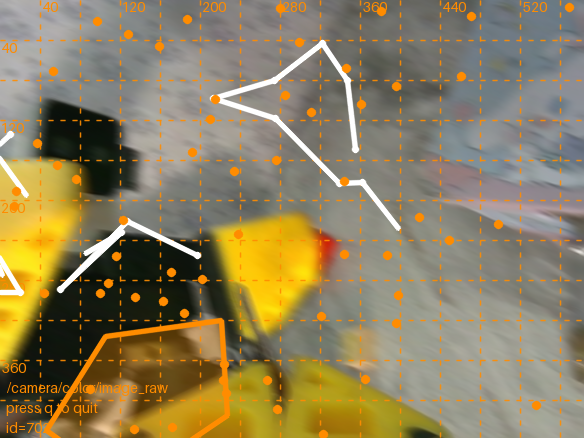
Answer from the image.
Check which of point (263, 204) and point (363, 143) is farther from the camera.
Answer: Point (263, 204) is deeper.
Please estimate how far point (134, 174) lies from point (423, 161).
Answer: My estimate is 9.9 in.
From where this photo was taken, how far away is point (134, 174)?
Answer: It's 8.4 in away.
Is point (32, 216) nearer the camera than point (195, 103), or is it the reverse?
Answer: Point (32, 216).
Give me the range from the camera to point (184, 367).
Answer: Somewhere near 15.0 in.
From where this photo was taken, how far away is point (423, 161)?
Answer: 14.5 in or so.
